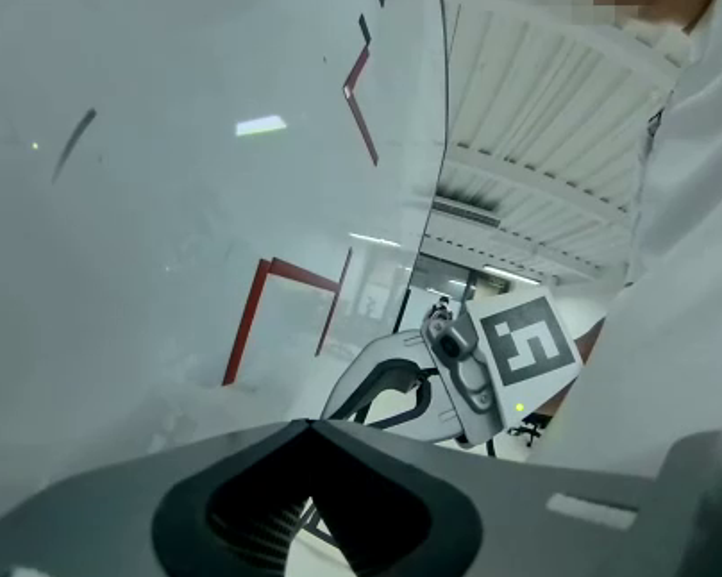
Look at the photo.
pixel column 345, row 56 camera depth = 16.4 cm
true distance pixel column 485, row 225 to pixel column 138, row 134 = 450.6 cm
less depth (pixel column 478, row 272 vs pixel column 485, row 225) = pixel column 485, row 225
depth reading for pixel column 138, row 134 = 6.1 cm
straight-line distance pixel column 345, row 56 to pixel column 233, row 286 = 18.4 cm
pixel column 233, row 286 or pixel column 209, row 56 farther away = pixel column 233, row 286
pixel column 344, row 434 distance from lens = 9.5 cm
pixel column 209, row 56 ↔ pixel column 344, row 434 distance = 15.6 cm
